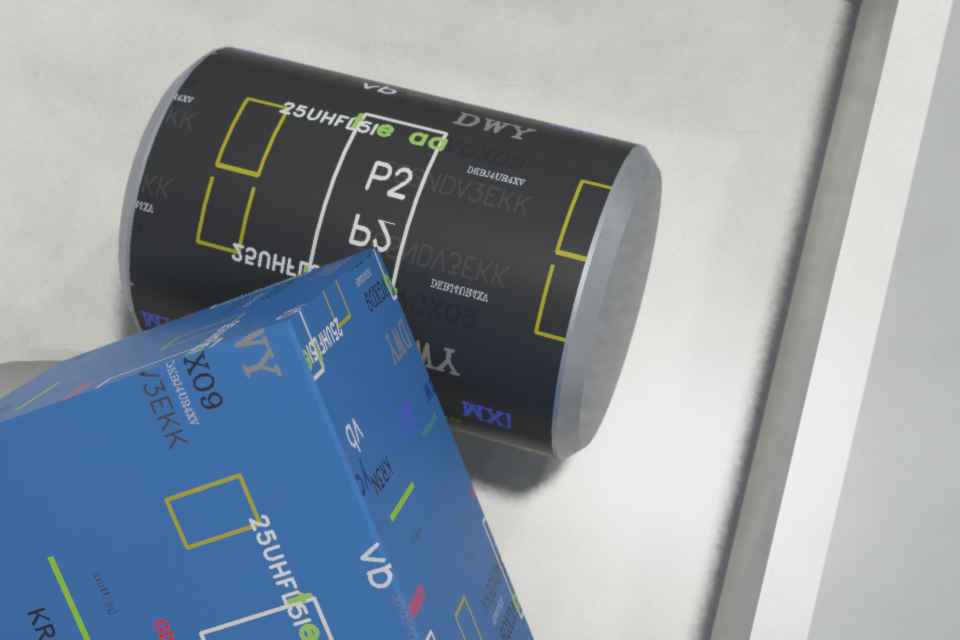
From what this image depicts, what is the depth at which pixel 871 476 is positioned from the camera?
43.8cm

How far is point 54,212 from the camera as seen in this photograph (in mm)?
452

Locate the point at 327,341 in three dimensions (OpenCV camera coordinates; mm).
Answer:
(-28, 4, 300)

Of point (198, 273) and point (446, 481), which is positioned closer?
point (446, 481)

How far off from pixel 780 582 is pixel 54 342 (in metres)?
0.206

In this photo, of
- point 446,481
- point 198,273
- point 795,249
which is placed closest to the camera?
point 446,481

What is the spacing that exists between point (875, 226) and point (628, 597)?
121mm

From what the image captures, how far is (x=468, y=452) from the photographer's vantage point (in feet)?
1.438

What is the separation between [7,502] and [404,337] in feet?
0.289

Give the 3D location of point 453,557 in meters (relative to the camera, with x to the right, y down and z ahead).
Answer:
(-0.005, 0.047, 0.328)

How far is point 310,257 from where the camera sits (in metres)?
0.356

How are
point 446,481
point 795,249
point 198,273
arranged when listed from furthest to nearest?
point 795,249, point 198,273, point 446,481

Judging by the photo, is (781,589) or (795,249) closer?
(781,589)

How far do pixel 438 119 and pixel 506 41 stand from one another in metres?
0.098

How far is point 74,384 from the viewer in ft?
1.027

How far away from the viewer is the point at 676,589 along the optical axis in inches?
16.97

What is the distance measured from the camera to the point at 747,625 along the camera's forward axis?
36.7 centimetres

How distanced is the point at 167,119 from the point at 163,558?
4.37 inches

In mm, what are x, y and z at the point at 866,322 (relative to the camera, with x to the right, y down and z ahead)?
(86, 1, 369)

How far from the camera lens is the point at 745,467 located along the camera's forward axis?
43.6 cm

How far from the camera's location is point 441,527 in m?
0.327

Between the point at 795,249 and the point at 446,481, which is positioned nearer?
the point at 446,481
